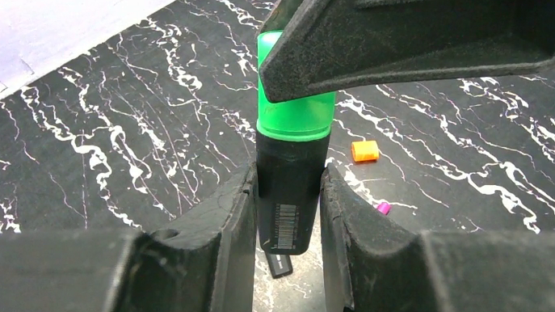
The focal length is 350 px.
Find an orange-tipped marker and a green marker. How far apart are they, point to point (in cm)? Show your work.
Orange-tipped marker: pixel (364, 148), depth: about 45.7 cm
Green marker: pixel (295, 121), depth: about 11.8 cm
Offset across the image: about 9.6 cm
Depth offset = 45.7 - 11.8 = 33.9 cm
Straight-line distance = sqrt(offset across the image^2 + depth offset^2) = sqrt(9.6^2 + 33.9^2) = 35.2 cm
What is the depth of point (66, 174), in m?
0.45
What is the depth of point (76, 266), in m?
0.03
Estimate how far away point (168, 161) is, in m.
0.46
